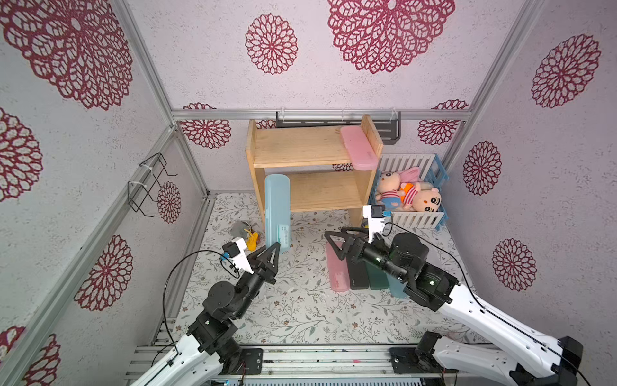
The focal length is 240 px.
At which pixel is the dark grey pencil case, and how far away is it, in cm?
(358, 269), 94.3 cm
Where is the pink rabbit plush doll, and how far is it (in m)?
(389, 183), 1.070 m
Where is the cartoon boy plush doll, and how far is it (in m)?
(413, 197), 1.054 m
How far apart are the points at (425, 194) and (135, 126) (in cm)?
111.7
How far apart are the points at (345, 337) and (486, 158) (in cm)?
84.6
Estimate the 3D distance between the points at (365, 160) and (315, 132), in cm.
22.8
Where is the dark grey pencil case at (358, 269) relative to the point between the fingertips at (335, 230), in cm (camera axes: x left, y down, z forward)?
-12.6, 17.6, 30.3
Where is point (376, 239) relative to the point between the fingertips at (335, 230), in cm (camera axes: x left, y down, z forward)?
-9.6, 1.9, -4.9
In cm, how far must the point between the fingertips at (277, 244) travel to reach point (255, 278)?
11.1
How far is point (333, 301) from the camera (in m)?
0.882
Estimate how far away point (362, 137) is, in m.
0.782
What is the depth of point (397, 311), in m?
0.858
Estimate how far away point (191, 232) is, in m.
1.137
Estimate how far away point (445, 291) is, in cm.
47.7
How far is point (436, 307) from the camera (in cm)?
49.7
